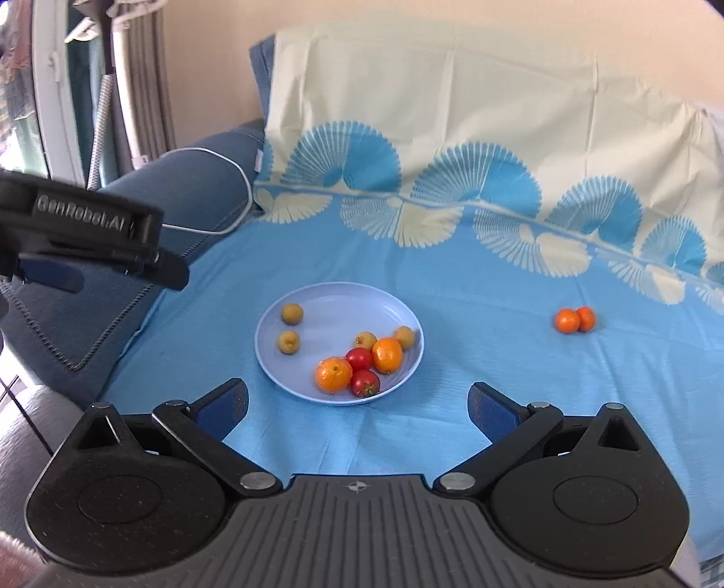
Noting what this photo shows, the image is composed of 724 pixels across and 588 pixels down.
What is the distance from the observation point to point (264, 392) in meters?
0.34

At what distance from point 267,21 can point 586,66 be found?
2.560 feet

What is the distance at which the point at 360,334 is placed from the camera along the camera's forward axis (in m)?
0.39

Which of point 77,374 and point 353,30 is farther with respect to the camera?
point 353,30

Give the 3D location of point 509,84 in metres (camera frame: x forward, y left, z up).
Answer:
(0.518, -0.298, 0.434)

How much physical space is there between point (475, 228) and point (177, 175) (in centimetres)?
54.6

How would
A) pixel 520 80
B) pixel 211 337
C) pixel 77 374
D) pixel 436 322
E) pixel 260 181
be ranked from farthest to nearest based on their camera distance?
1. pixel 260 181
2. pixel 520 80
3. pixel 436 322
4. pixel 211 337
5. pixel 77 374

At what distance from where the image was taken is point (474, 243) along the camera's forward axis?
1.943 feet

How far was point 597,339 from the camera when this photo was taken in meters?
0.41

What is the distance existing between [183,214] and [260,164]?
26.2 centimetres

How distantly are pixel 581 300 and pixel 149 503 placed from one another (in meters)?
0.59

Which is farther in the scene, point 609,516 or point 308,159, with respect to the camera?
point 308,159

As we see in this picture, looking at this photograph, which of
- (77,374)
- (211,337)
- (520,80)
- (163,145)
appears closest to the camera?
(77,374)

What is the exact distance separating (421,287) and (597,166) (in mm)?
470

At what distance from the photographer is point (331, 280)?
490 millimetres

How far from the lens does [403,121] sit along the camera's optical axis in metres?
0.61

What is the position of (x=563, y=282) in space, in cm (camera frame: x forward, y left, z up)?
(51.0, -35.4, 3.8)

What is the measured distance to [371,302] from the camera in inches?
17.59

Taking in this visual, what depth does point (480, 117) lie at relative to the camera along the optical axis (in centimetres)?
56.5

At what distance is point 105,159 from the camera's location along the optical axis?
0.66 meters

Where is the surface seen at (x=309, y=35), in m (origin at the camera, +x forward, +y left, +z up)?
(0.554, 0.106, 0.574)

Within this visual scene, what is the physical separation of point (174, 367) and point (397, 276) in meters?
0.34

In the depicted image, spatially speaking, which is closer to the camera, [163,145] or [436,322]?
[436,322]
